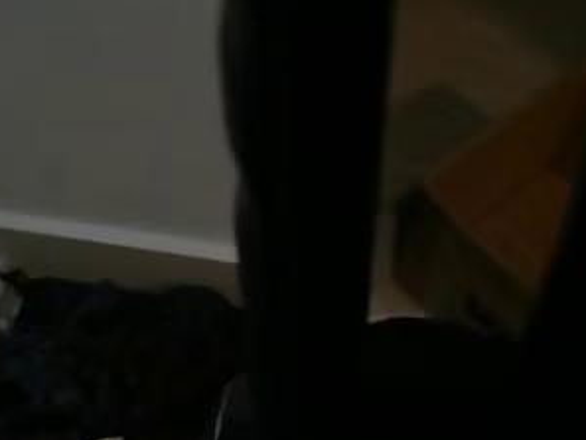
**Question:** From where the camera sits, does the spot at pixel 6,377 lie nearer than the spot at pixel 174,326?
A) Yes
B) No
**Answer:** A)

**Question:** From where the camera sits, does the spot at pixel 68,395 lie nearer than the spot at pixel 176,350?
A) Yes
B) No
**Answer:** A)

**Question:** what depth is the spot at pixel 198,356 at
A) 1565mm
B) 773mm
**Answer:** B)

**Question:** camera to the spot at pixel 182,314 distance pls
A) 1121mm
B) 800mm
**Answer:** B)

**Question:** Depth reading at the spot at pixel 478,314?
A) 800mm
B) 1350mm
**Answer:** A)

